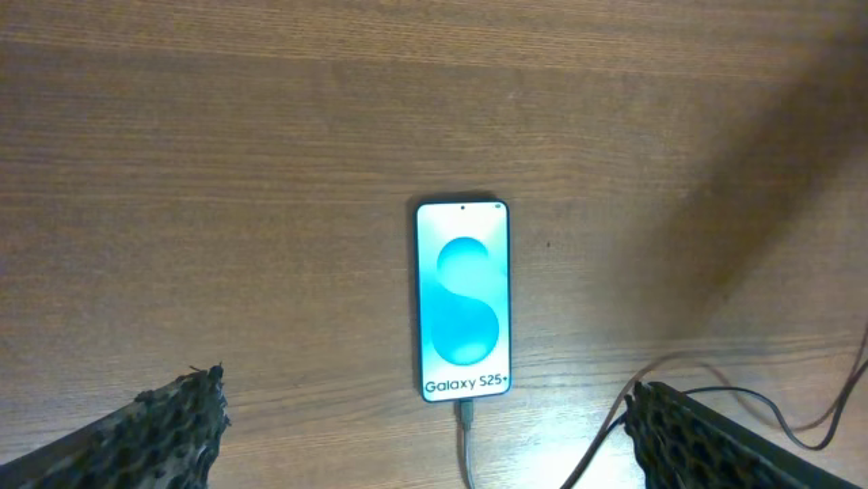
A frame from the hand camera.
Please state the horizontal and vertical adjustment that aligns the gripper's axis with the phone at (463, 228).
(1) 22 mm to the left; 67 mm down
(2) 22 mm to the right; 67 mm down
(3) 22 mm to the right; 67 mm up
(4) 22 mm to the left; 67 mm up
(2)
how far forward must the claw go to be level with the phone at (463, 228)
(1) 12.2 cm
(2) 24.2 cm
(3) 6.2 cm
(2)
